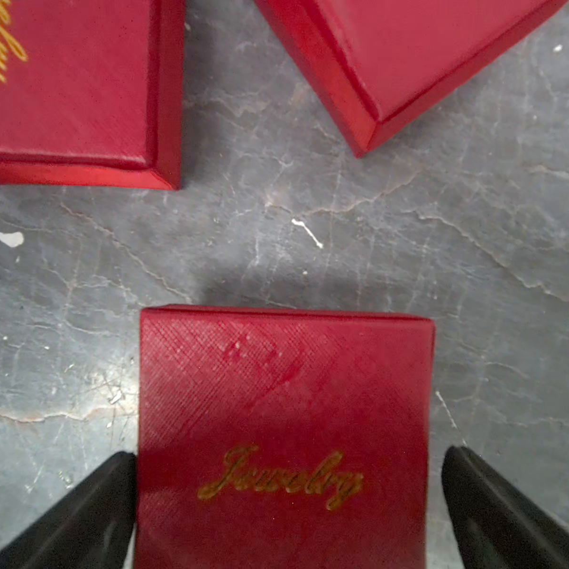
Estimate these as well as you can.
Operator: What's the move from fingertips to the small red box at column 284, row 374, per gripper axis?
Robot: Left: 3 millimeters, up: 29 millimeters, forward: 4 millimeters
